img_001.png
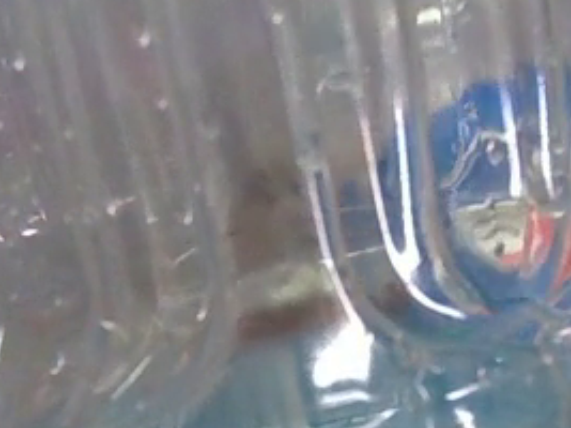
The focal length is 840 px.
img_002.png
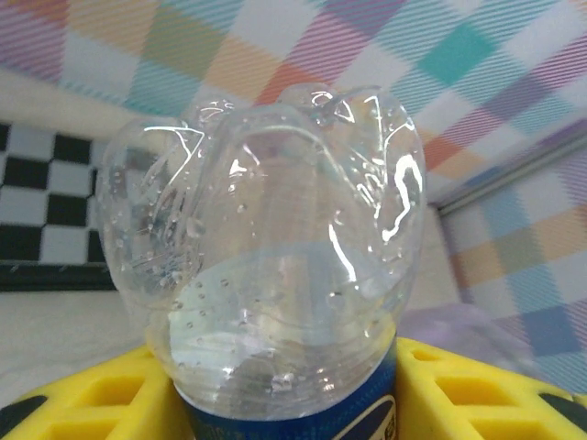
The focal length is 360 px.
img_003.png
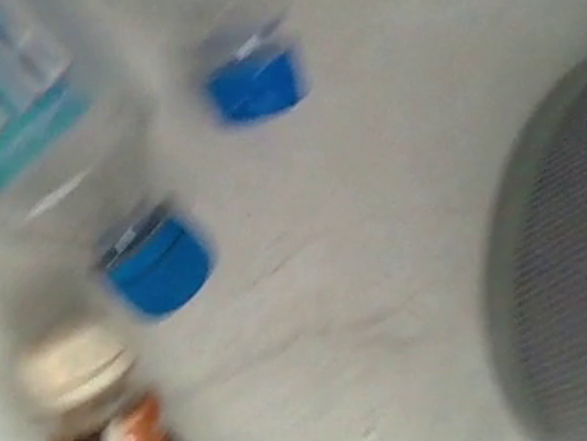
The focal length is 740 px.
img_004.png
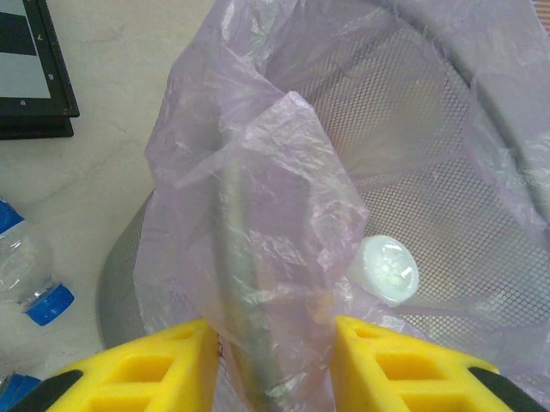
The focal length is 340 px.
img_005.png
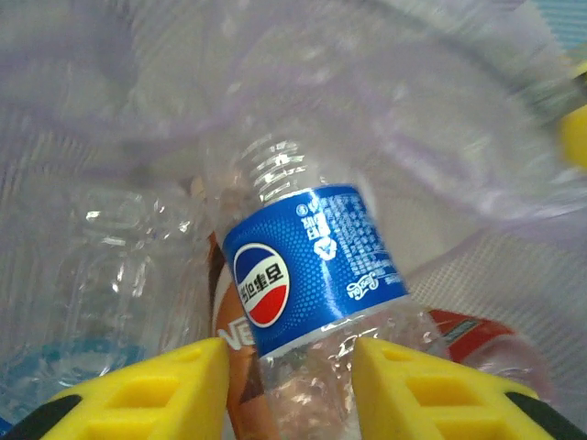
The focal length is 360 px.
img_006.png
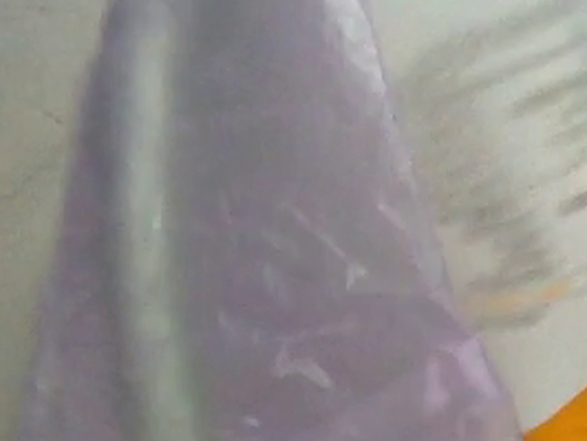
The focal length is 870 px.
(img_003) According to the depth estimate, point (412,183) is 11.6 in from the camera.
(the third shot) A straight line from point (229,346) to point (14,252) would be 3.3 in long.
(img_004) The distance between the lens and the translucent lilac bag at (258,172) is 3.0 in.
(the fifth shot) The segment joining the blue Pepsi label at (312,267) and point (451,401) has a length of 1.8 in.
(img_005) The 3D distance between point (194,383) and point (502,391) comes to 2.2 in.
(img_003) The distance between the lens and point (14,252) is 8.6 in.
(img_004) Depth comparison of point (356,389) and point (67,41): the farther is point (67,41).
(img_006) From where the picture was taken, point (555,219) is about 3.9 in away.
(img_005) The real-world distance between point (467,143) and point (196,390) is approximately 4.7 in.
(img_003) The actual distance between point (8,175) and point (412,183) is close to 6.5 in.
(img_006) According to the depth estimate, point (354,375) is 3.1 in from the camera.
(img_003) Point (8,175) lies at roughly 6.9 in from the camera.
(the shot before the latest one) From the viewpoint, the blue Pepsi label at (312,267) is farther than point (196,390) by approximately 1.4 in.
